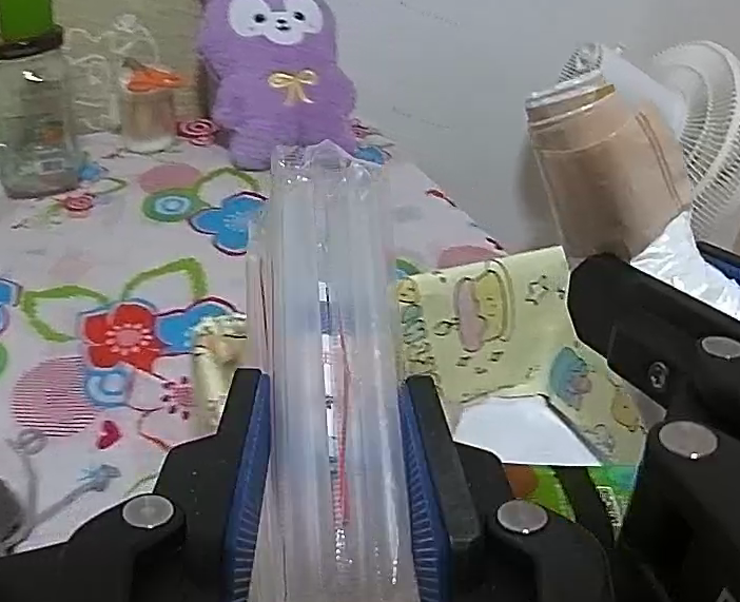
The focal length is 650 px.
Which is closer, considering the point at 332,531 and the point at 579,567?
the point at 579,567

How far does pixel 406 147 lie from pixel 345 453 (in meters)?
0.735

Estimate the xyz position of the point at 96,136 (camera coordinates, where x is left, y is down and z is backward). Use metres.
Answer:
(0.287, -0.169, -0.624)

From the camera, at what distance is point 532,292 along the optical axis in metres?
0.305

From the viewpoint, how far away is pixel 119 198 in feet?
1.700

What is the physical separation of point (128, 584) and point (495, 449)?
10.75 inches

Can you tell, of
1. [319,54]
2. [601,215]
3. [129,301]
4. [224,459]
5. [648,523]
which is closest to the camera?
[648,523]

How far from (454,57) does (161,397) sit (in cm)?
59.5

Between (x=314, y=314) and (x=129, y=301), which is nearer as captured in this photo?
(x=314, y=314)

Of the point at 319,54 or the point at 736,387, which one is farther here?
the point at 319,54

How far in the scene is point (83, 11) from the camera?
55.9 cm

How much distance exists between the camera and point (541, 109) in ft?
0.400

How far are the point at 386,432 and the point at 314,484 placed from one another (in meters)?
0.017

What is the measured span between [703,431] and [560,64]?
2.842ft

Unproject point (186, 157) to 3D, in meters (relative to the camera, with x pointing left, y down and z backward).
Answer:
(0.175, -0.134, -0.589)

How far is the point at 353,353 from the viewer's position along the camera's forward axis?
0.124 meters

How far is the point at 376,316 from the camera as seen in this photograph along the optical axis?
0.130 m

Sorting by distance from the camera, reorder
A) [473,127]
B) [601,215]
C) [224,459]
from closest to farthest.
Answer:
1. [224,459]
2. [601,215]
3. [473,127]

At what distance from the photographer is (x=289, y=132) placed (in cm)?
56.5

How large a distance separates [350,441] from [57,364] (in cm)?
30.1

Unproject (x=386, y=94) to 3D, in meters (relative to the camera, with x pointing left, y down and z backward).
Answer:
(-0.021, -0.248, -0.757)

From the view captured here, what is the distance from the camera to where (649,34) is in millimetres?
870

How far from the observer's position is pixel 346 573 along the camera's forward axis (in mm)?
108
